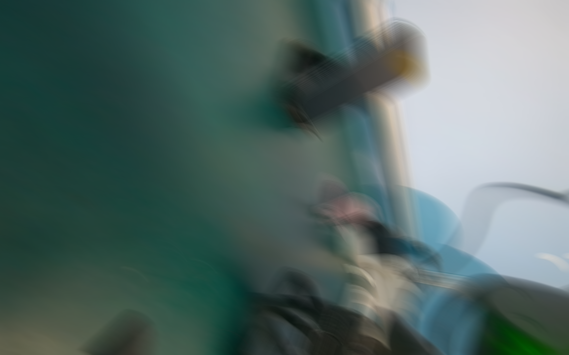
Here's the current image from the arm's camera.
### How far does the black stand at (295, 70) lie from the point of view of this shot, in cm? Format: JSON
{"estimate_cm": 34.1}

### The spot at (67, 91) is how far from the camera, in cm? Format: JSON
{"estimate_cm": 12.9}

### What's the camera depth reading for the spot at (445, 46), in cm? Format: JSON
{"estimate_cm": 47.5}

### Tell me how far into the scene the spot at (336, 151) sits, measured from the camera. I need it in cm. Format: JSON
{"estimate_cm": 47.7}

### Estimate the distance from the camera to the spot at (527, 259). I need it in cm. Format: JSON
{"estimate_cm": 68.7}

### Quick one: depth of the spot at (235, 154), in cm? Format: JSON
{"estimate_cm": 24.0}

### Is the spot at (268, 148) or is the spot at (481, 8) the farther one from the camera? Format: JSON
{"estimate": "spot at (481, 8)"}

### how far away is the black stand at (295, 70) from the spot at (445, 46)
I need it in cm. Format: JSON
{"estimate_cm": 32.8}

